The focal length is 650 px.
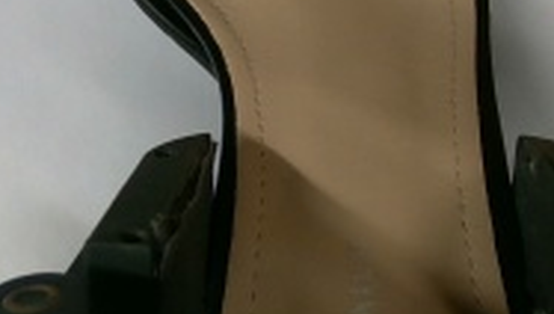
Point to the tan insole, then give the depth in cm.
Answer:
(345, 84), 9.6 cm

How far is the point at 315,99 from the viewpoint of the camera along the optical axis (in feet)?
0.312

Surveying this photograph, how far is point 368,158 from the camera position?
0.092m

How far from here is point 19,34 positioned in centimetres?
17.6

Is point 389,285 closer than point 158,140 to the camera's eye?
Yes

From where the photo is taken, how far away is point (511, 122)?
160 millimetres

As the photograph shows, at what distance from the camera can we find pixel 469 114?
9.3 cm

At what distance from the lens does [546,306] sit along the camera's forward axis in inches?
3.28

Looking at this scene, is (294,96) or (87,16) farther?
(87,16)

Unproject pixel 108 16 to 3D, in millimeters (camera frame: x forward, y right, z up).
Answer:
(174, -45, 38)

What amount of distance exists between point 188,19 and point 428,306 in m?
0.059

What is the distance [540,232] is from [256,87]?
0.148 ft

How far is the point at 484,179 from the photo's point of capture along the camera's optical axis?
0.090 metres

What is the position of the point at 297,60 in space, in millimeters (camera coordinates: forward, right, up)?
(97, 3, 15)

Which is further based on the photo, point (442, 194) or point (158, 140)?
point (158, 140)

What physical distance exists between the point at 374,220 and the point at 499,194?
18 mm

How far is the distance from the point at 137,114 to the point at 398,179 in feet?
0.320

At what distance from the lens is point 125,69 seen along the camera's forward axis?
172 millimetres
